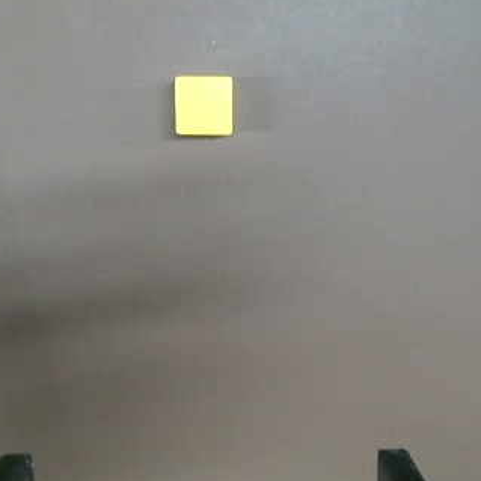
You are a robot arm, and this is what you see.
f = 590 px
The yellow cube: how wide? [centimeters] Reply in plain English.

It measures about 5.0 cm.

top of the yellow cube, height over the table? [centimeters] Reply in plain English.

Its top is 3.0 cm up.

